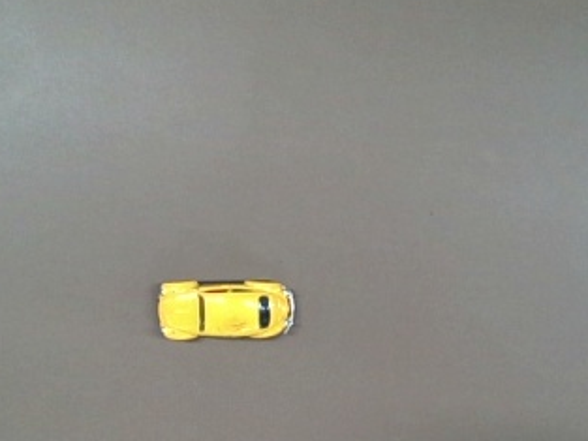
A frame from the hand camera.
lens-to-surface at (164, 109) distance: 59.8 cm.
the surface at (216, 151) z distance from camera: 59.8 cm.
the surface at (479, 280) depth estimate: 60.1 cm.
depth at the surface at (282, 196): 59.9 cm.
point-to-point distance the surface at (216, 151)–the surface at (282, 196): 6.4 cm.
